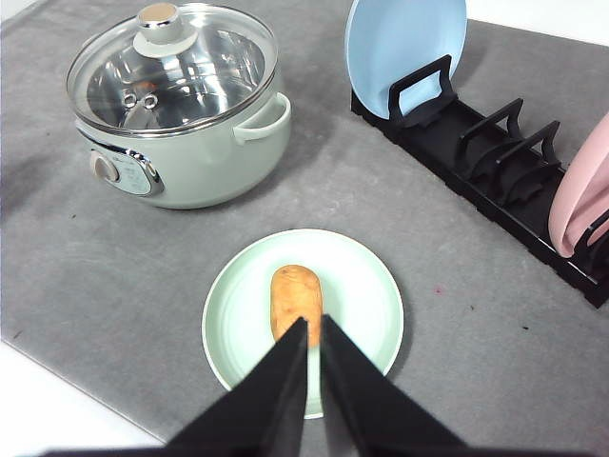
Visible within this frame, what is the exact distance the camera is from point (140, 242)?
521 millimetres

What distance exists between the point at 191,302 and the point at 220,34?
13.12 inches

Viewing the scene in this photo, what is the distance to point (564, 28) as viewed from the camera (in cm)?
70.8

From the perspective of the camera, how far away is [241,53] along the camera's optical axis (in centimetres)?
54.4

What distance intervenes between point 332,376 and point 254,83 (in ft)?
1.641

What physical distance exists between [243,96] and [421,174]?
25.3 cm

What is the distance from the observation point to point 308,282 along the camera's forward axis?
42.0cm

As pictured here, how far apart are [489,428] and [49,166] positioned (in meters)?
0.625

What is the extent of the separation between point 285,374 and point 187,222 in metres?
0.471

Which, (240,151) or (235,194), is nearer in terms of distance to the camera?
(240,151)

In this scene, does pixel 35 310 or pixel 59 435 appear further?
pixel 35 310

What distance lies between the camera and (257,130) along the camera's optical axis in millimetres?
447

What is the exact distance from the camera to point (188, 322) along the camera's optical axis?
45.8cm

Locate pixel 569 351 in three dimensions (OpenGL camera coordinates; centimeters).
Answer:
(25.0, -12.1, -42.1)

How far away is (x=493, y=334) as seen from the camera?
0.434 meters

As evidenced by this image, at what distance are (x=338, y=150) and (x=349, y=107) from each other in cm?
9.2

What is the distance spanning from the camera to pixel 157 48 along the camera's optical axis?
461 millimetres

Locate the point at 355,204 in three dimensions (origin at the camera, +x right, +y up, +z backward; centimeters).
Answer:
(5.3, 2.9, -53.8)

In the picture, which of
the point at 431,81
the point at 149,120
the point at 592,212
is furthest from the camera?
the point at 431,81

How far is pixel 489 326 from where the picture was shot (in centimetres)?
44.0

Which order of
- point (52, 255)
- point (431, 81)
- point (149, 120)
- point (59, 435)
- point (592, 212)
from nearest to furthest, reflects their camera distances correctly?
point (59, 435)
point (592, 212)
point (52, 255)
point (149, 120)
point (431, 81)

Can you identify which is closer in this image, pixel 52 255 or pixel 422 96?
pixel 52 255

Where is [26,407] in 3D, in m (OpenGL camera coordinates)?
(-0.277, -0.175, -0.415)
